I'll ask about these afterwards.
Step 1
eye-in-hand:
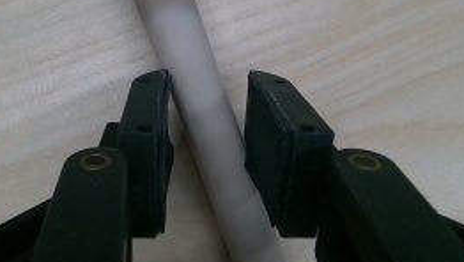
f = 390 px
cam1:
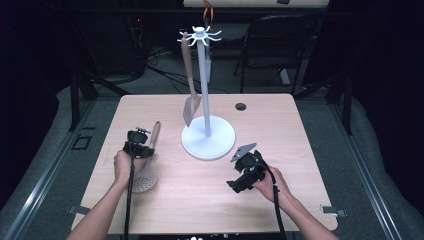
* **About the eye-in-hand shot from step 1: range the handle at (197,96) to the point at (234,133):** 1.3 cm
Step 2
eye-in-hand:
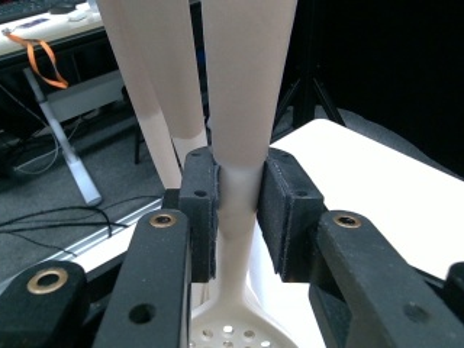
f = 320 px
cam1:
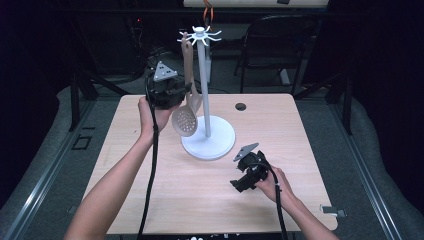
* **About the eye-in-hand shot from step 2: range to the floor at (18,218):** 140.7 cm
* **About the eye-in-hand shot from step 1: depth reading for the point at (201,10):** 12.2 cm
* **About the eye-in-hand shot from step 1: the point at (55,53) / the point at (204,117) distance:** 5.8 cm
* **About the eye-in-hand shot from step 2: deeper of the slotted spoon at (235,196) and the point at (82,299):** the slotted spoon at (235,196)
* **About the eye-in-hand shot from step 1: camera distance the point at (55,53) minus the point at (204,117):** 2.1 cm
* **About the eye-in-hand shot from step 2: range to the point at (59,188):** 153.9 cm
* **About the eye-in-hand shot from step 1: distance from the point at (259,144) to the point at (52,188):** 6.6 cm
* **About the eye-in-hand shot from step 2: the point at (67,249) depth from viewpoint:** 126.1 cm
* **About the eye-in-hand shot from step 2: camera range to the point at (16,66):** 80.4 cm
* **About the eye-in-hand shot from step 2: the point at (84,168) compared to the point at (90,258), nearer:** the point at (90,258)
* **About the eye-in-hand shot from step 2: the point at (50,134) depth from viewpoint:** 187.5 cm
